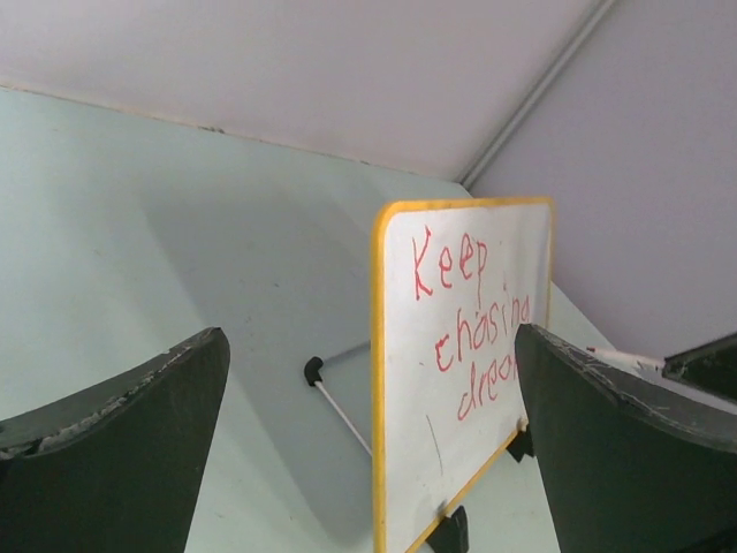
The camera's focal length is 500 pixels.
What depth does the camera see the spot at (211, 211) at? Use centimeters. Roughly is fine.
=> 48 centimetres
Which sits further from the lens, the spot at (45, 191) or the spot at (374, 39)?
=> the spot at (374, 39)
So how far away from us is the spot at (13, 115) in this picture? Use centimeters. Roughly is fine.
=> 43 centimetres
Determine the distance from the spot at (350, 194) to the spot at (13, 115). Use centimeters. Roughly is fine.
=> 38 centimetres
